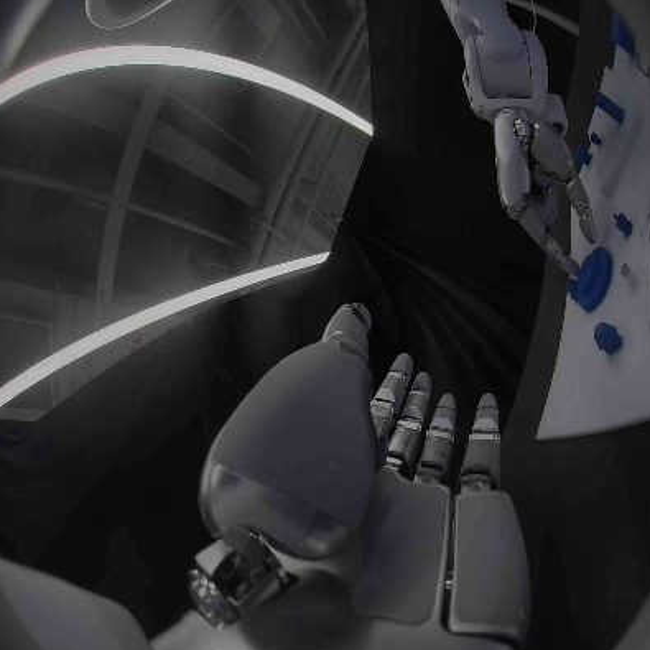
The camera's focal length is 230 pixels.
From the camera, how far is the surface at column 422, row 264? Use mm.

1220 mm

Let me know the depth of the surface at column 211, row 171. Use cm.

177 cm

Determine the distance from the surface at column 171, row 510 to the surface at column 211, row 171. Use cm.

212 cm

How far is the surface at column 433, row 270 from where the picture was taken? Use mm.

1178 mm

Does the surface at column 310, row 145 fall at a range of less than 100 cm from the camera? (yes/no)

no

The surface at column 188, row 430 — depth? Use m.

0.57 m

